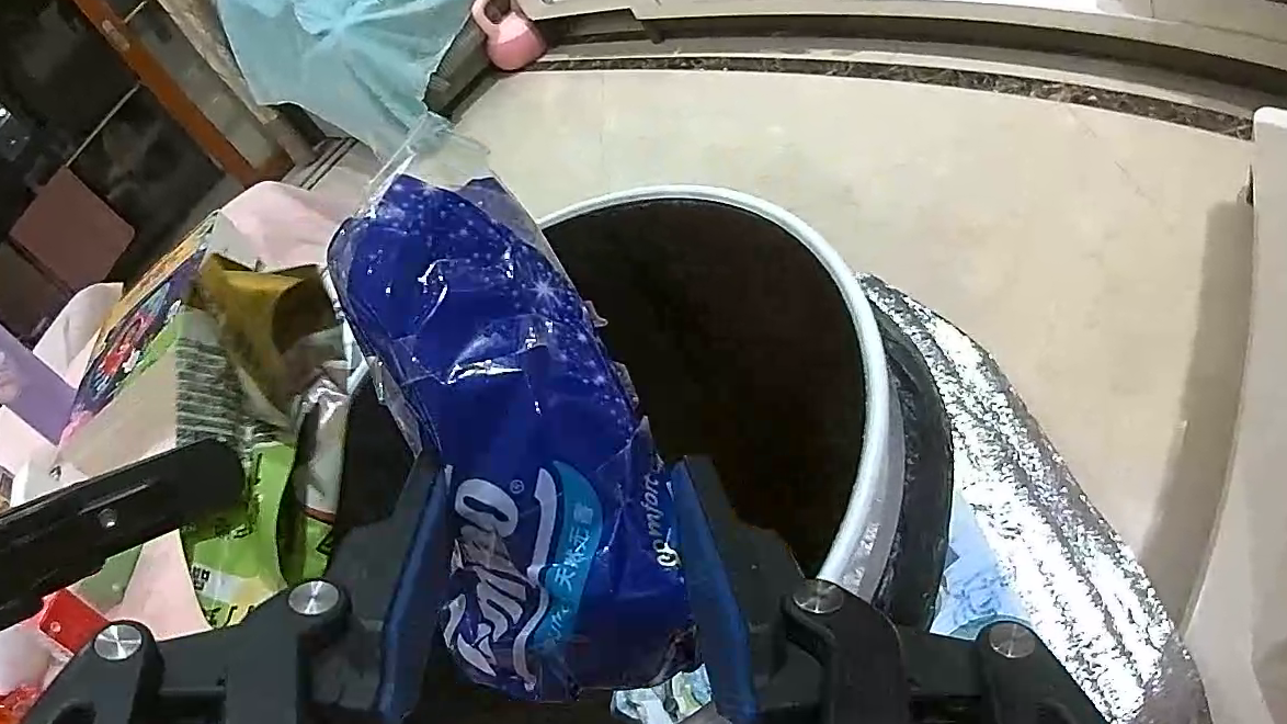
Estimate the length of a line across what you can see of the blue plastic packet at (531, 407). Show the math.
Physical span ≈ 4.0 cm
Edge pixels: (412, 445), (626, 378)
Span in pixels = sqrt((626 - 412)^2 + (445 - 378)^2) = 224 px
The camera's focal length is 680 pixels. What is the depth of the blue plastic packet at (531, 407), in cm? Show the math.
Depth = focal length * physical span / span in pixels = 680 * 4.0 / 224 = 12.1 cm
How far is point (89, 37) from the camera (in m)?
2.712
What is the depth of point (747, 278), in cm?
22.2
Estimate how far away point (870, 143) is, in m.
0.943
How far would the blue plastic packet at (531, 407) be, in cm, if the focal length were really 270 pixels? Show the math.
Depth = focal length * physical span / span in pixels = 270 * 4.0 / 224 = 4.8 cm
